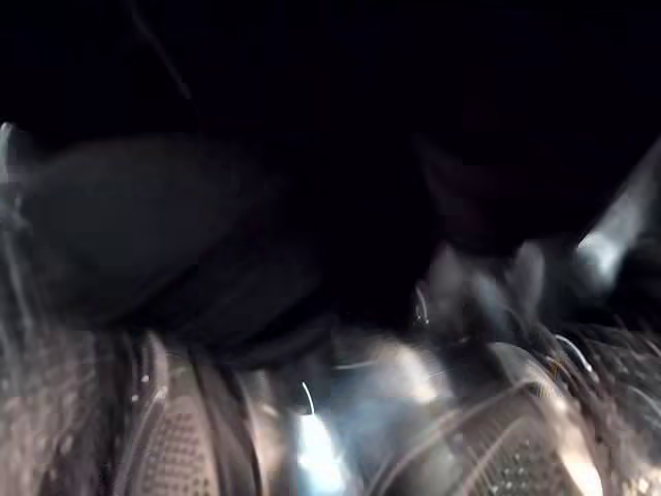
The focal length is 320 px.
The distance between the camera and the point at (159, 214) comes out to 6.0 cm.
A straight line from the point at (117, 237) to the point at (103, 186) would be 0.9 cm long.
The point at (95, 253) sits 6.0 cm from the camera.
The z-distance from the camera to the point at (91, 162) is 5.8 cm.
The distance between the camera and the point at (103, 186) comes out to 5.8 cm.
